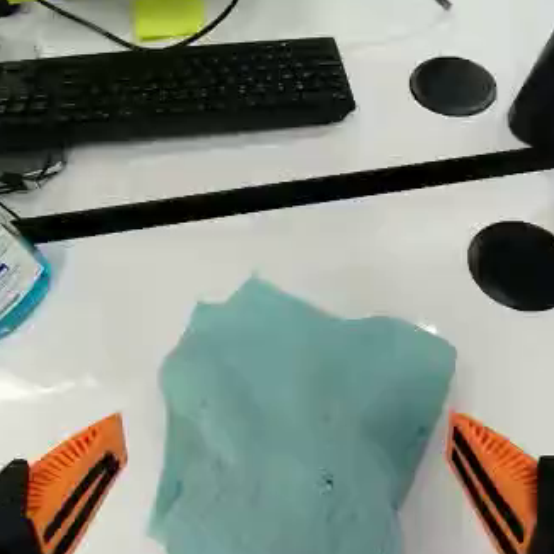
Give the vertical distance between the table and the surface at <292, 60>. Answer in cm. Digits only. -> 2.3
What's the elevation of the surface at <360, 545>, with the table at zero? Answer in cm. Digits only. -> 4.5
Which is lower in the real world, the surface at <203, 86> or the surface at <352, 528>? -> surface at <203, 86>
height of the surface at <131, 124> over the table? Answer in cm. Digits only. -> 2.3
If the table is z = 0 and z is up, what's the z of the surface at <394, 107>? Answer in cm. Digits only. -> 0.0
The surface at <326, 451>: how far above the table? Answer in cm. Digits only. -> 4.7
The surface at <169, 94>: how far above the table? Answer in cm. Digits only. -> 2.8
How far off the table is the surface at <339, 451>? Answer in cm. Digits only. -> 4.6
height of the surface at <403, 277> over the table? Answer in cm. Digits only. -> 0.0
